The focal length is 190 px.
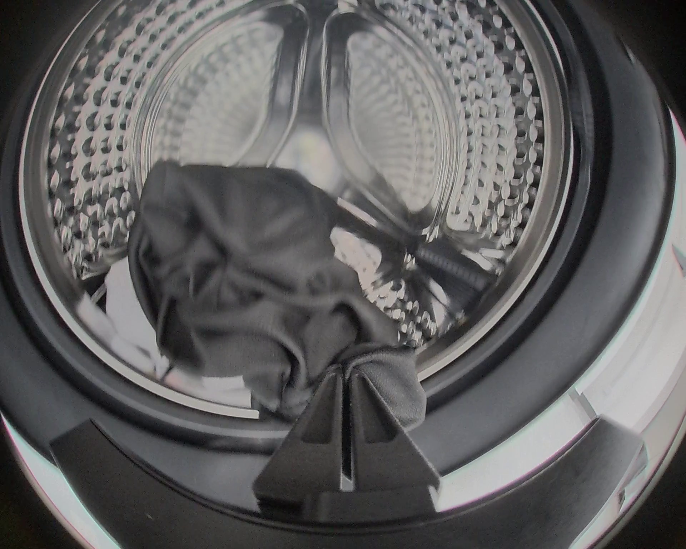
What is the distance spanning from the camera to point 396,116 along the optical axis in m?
0.221

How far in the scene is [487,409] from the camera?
88mm

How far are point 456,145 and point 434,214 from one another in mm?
129

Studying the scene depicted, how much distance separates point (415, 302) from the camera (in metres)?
0.307

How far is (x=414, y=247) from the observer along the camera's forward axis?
0.330m

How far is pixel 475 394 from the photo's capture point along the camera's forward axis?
0.099m

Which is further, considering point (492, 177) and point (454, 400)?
point (492, 177)

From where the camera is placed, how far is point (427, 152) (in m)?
0.260

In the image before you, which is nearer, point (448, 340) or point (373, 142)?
point (448, 340)

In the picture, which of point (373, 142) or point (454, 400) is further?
point (373, 142)

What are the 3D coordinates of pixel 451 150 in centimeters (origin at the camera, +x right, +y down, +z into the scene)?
(18.5, -21.0, 25.0)

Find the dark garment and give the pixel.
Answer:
(235, 278)

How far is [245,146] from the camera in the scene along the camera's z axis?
18.1 cm

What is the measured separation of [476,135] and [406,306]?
30.2 cm

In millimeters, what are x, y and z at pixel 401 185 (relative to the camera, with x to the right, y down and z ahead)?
(96, -144, 275)

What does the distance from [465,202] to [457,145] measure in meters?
0.099

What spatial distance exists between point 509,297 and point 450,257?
15.4cm

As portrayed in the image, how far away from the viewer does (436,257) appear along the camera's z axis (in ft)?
0.872
